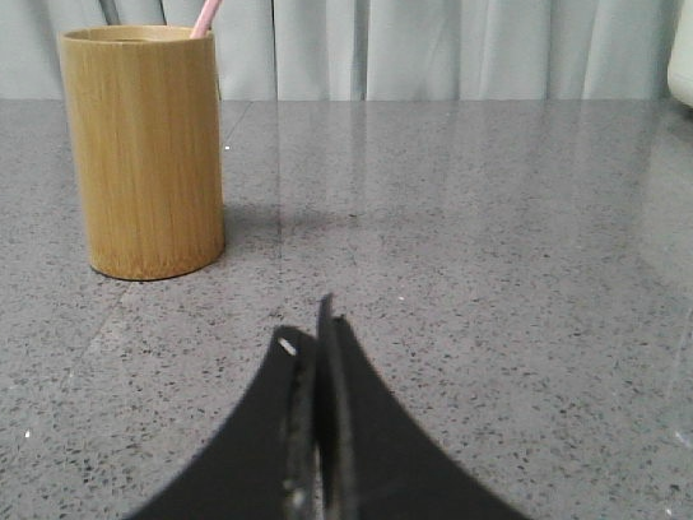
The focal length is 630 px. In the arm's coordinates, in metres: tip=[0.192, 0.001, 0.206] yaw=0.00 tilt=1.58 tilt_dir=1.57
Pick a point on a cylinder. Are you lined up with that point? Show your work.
Cylinder: at (145, 151)
Where the gripper would land, going straight down: below the picture
Gap right in the picture ≈ -0.086 m
Gap up in the picture ≈ 0.213 m
Picture right, in the arm's axes = (cos(yaw), sin(yaw)) = (cos(0.00), sin(0.00)) = (1.000, 0.000)
Picture up, in the arm's axes = (-sin(yaw), cos(yaw)) = (0.000, 1.000)
Move = gap right · picture right + gap up · picture up = -0.086 · (1.000, 0.000) + 0.213 · (0.000, 1.000) = (-0.086, 0.213) m
New position = tip + move = (0.192, 0.001) + (-0.086, 0.213) = (0.106, 0.214) m
Distance to move = √((-0.086)² + 0.213²) = 0.230 m
Lined up (within 0.02 m)? 0.230 ≥ 0.02, so no
